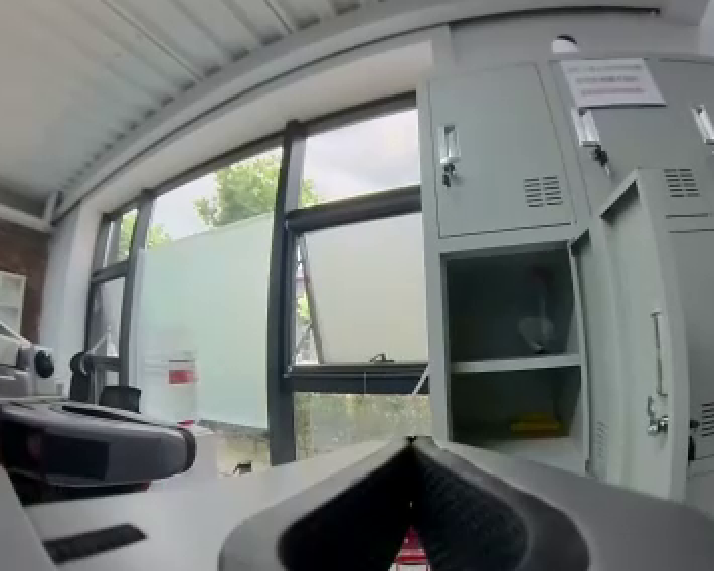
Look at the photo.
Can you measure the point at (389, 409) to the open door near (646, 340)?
50.3 inches
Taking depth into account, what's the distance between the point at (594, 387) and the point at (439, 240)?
15.0 inches
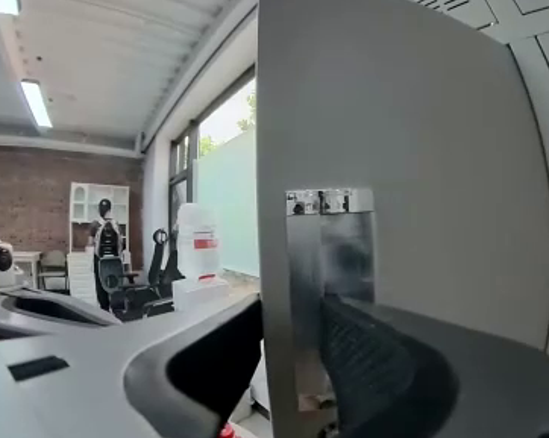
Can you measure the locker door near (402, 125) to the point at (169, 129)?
137.4 inches
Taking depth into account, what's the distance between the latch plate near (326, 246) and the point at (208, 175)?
100.4 inches
